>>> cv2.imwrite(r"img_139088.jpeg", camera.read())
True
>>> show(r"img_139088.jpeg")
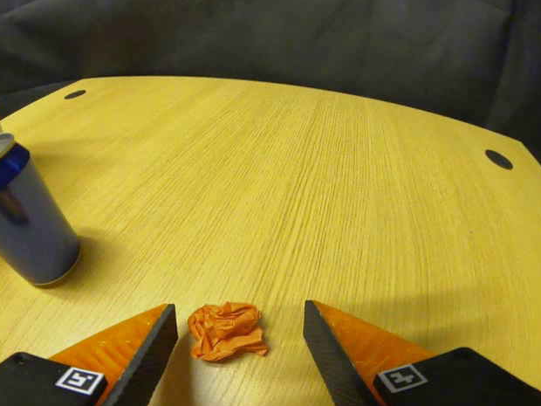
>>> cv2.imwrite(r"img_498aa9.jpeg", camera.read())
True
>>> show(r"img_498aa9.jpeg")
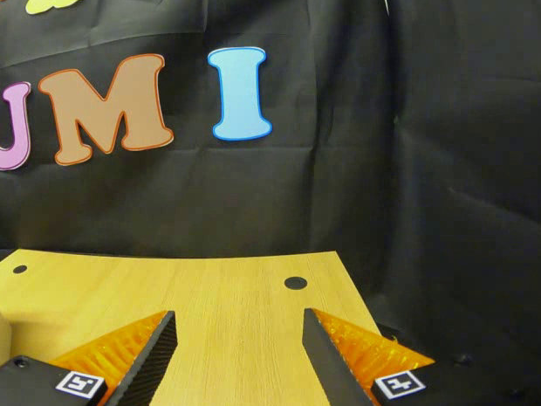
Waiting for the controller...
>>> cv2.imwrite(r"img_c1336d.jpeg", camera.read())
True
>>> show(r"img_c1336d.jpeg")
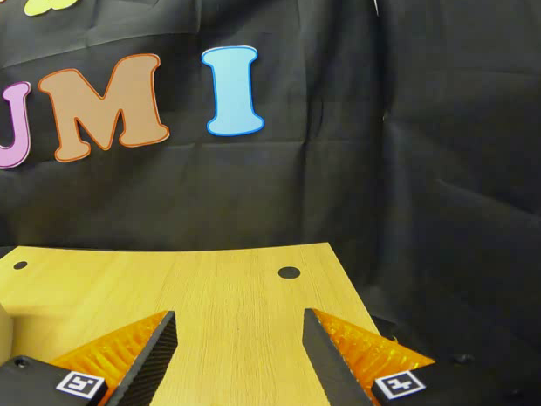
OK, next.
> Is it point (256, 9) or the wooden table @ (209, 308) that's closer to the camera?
wooden table @ (209, 308)
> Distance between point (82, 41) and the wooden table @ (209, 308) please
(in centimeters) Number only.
94.0
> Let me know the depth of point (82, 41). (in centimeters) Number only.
60.6
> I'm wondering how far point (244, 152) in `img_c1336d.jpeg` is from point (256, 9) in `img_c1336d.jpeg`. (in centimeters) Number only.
53.6
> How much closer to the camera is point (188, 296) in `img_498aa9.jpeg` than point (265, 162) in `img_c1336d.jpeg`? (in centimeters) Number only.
22.2
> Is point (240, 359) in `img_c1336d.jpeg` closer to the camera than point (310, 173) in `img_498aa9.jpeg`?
yes
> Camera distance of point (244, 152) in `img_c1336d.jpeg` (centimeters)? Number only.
84.0
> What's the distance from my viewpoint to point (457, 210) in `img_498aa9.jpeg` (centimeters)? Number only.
72.2
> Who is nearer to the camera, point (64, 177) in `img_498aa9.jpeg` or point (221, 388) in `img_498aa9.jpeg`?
point (221, 388) in `img_498aa9.jpeg`
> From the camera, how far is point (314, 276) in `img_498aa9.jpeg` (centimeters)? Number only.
75.1
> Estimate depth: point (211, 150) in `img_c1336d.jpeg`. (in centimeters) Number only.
81.6
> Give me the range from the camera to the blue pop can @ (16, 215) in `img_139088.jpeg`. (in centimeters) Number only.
11.3
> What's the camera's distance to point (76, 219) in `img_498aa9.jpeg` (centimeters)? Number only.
75.8
